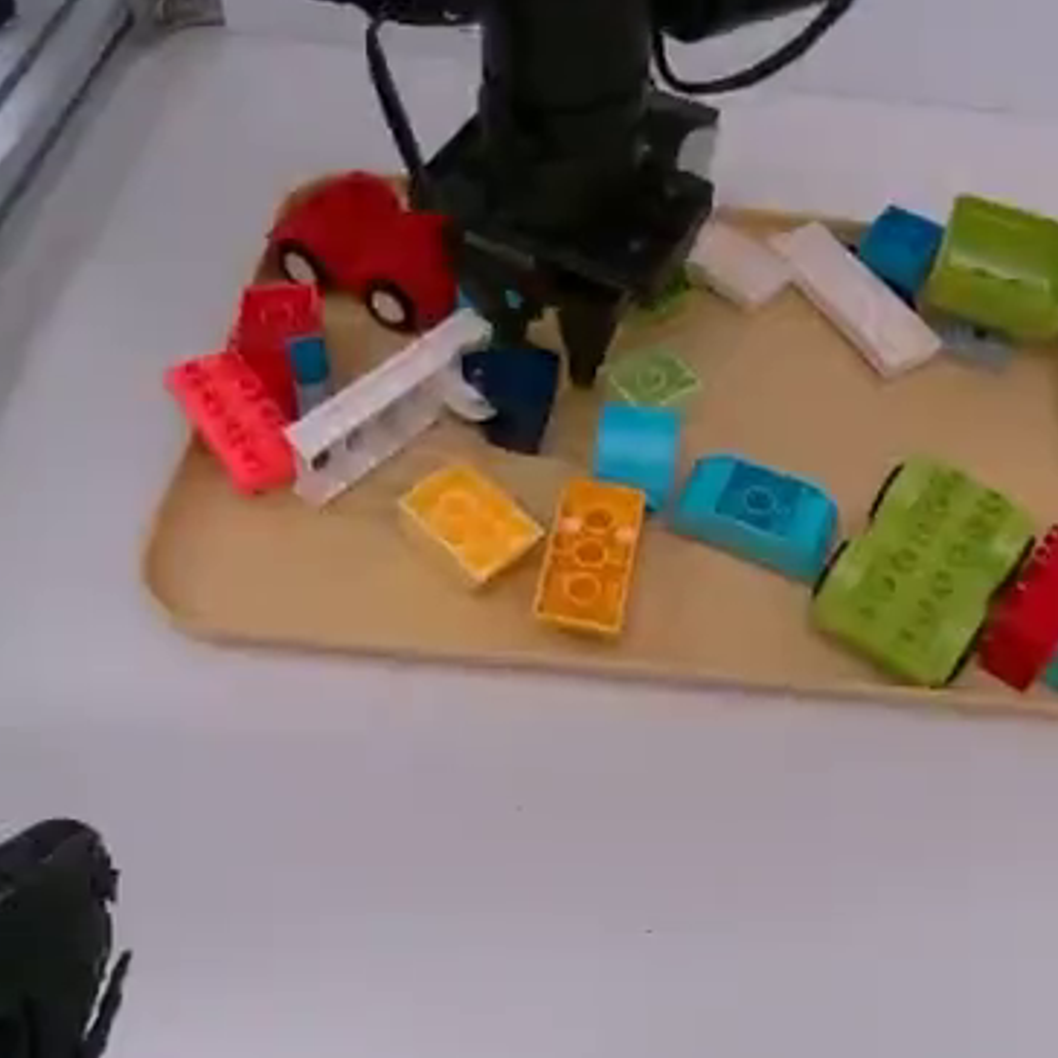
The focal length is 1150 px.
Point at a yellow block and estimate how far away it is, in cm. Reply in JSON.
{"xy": [460, 513], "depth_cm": 43.3}
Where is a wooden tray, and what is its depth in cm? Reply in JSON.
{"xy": [268, 571], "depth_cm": 43.4}
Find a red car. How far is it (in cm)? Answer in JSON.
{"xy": [344, 236], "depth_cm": 51.3}
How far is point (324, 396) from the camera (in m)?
0.454
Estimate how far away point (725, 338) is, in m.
0.536
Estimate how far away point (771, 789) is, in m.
0.401
